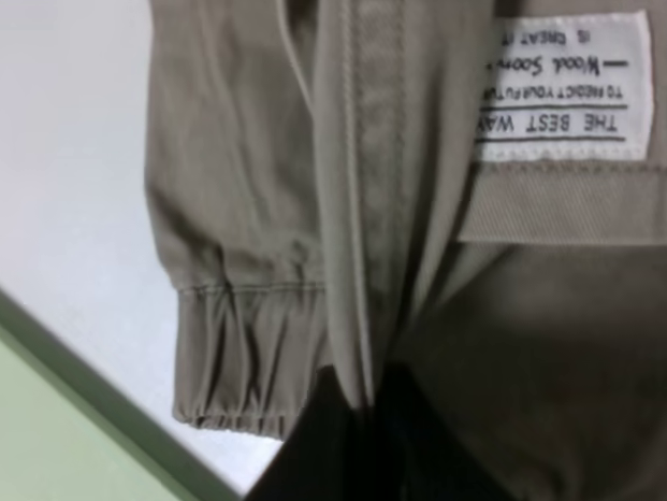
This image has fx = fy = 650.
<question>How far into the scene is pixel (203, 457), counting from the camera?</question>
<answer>22.7 cm.</answer>
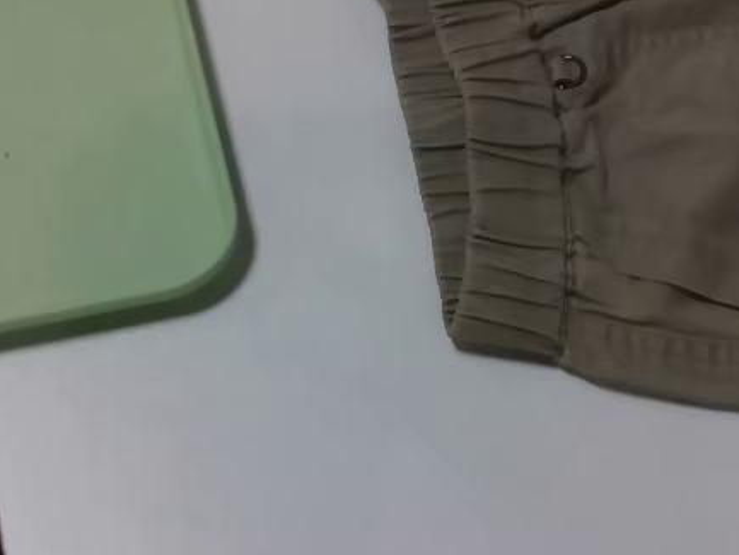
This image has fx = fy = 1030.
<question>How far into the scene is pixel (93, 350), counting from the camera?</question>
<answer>38.2 cm.</answer>
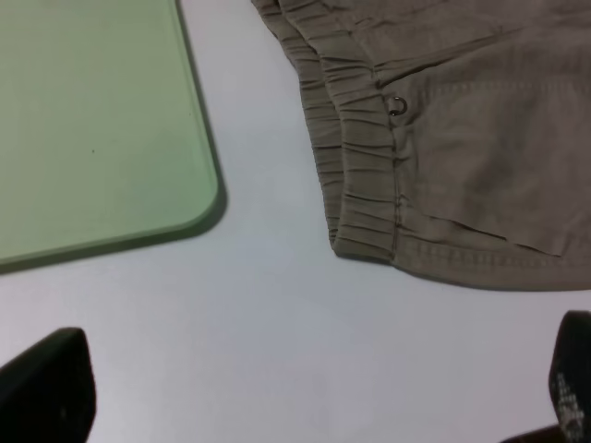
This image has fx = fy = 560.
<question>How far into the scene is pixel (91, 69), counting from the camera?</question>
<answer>46.0 cm.</answer>
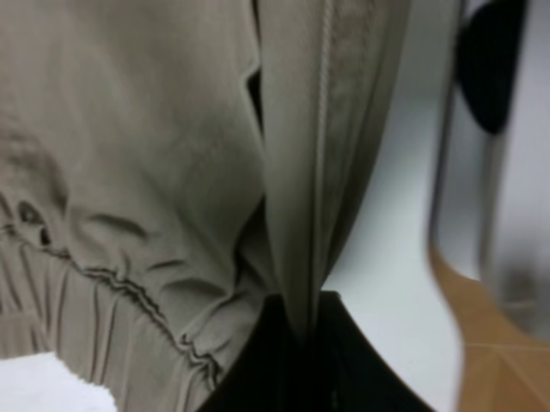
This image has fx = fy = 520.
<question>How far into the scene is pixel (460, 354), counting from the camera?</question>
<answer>23.7 cm.</answer>
